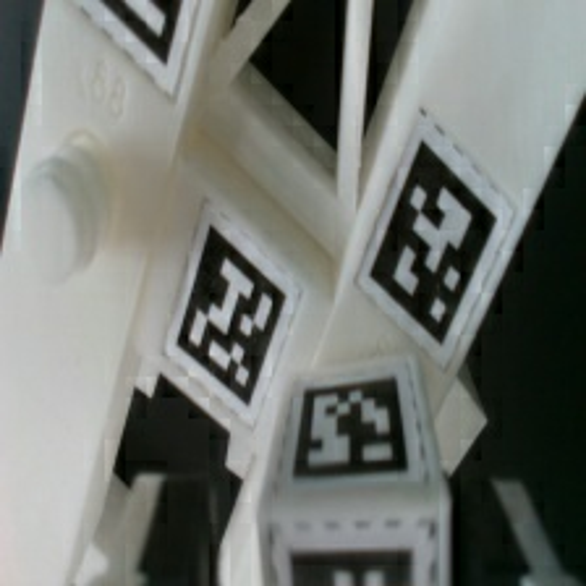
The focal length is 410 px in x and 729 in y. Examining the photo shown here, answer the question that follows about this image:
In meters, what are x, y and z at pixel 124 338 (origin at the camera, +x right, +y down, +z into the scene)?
(-0.043, 0.007, 0.103)

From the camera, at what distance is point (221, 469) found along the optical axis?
232 millimetres

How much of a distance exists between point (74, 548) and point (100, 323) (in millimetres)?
43

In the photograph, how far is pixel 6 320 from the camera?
0.10m

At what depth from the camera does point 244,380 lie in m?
0.11

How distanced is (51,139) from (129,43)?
0.076 ft

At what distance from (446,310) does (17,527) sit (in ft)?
0.40

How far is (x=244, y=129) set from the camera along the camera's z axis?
9.9cm

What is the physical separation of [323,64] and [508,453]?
0.15m

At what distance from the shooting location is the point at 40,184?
0.275 feet

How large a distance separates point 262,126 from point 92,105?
37 millimetres

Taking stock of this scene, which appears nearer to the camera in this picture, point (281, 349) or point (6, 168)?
point (281, 349)

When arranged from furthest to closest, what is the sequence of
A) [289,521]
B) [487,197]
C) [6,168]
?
[6,168], [487,197], [289,521]

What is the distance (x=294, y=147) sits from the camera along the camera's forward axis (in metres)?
0.10

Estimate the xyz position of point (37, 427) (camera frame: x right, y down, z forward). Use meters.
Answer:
(-0.068, 0.021, 0.109)

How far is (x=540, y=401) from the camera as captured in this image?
21.2cm

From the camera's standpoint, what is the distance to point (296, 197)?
0.10 metres

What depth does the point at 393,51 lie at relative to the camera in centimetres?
17.8

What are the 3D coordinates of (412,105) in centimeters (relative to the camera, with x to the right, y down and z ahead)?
(2.4, -2.2, 8.8)

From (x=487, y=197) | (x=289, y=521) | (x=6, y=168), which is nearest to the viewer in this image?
(x=289, y=521)

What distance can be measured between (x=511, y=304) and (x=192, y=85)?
0.17 m

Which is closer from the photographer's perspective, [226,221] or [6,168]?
[226,221]

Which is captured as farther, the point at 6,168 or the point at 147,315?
the point at 6,168
